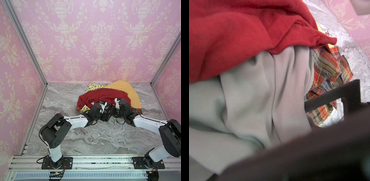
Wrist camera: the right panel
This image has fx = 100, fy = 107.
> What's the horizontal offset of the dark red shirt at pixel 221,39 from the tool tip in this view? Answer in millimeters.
left by 50 mm
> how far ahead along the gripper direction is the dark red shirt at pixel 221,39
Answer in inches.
0.9 in
